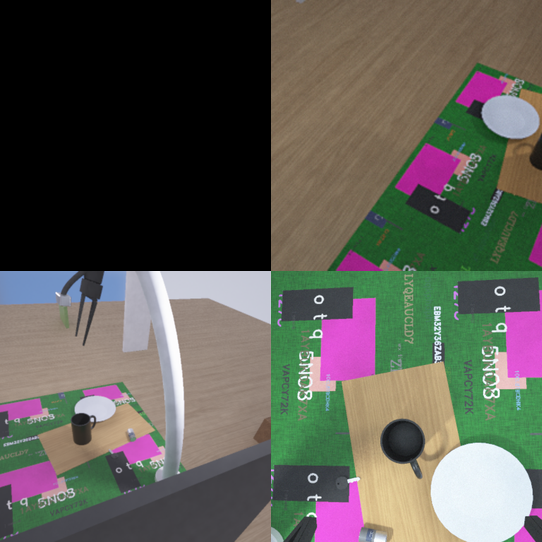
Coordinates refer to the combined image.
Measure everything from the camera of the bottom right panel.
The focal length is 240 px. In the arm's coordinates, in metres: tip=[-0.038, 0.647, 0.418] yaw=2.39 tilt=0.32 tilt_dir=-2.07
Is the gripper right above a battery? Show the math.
Battery: at (373, 537)
Where the gripper would land: (415, 450)
Offset right in the image ≈ -0.080 m
Offset up in the image ≈ -0.157 m
Image right, in the arm's axes = (cos(yaw), sin(yaw)) = (cos(2.39), sin(2.39)) = (-0.731, 0.683)
Image up, in the arm's axes = (-sin(yaw), cos(yaw)) = (-0.683, -0.731)
Move = offset right * image right + offset up * image up = -0.080 * (-0.731, 0.683) + (-0.157) * (-0.683, -0.731) = (0.166, 0.060) m
Target = tip + move = (-0.038, 0.647) + (0.166, 0.060) = (0.128, 0.707) m
Length of the move = sqrt(0.166^2 + 0.060^2) = 0.177 m
Lined up (within 0.02 m)? 0.177 >= 0.02, so no
